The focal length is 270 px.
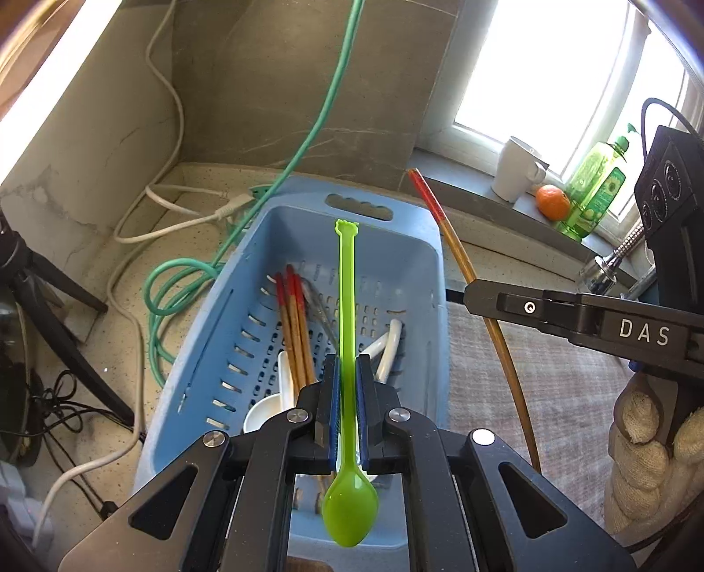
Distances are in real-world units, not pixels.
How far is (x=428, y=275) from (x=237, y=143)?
31.9cm

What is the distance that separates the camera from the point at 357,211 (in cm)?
27.0

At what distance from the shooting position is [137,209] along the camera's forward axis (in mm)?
268

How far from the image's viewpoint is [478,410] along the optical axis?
0.215 m

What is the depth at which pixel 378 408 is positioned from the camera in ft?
0.275

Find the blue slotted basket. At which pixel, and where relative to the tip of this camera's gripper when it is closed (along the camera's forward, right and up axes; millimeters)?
(409, 260), offset (144, 65, 68)

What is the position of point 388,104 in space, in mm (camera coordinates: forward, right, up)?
(275, 51, 233)

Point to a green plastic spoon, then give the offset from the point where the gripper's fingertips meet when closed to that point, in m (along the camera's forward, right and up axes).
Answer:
[346,308], offset (0.001, 0.000, 0.027)

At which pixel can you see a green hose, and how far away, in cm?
(185,282), 27.0 cm

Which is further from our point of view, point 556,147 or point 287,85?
point 556,147

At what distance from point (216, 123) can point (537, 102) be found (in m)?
0.558

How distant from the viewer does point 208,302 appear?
0.173 meters

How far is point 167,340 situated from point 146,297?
2.51 inches

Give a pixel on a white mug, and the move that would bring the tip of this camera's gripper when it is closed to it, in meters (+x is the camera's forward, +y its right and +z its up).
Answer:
[517, 174], offset (0.199, 0.263, 0.217)

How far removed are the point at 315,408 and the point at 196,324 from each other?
120mm

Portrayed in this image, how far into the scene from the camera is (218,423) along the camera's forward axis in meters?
0.187

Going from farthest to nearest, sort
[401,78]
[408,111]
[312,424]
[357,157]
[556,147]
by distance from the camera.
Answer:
1. [556,147]
2. [357,157]
3. [408,111]
4. [401,78]
5. [312,424]

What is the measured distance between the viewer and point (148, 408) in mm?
185

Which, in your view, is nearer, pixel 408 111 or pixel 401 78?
pixel 401 78

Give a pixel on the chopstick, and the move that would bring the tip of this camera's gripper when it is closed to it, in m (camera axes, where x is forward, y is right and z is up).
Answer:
(458, 255), offset (0.014, 0.063, 0.056)

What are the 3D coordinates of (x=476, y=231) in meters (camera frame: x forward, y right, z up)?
(0.399, 0.211, 0.099)

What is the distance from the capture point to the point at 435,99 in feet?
1.141
